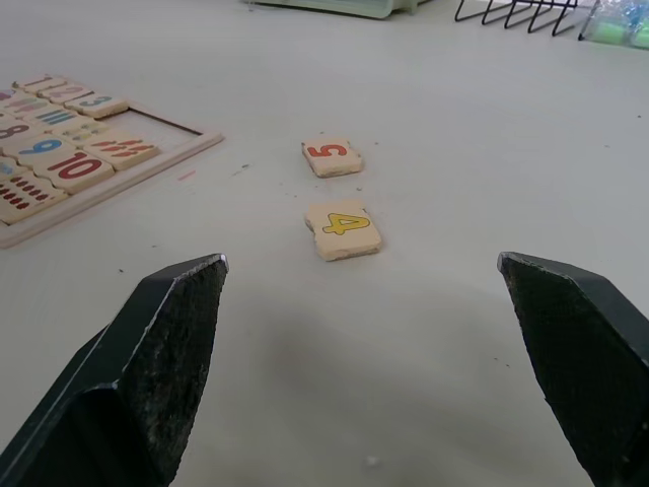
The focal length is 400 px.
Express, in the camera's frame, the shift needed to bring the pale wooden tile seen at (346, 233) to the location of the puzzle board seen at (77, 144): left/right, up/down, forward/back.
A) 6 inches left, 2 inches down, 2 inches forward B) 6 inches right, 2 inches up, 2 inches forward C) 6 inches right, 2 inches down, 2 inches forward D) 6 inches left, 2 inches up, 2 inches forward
D

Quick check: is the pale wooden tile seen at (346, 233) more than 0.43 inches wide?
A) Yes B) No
A

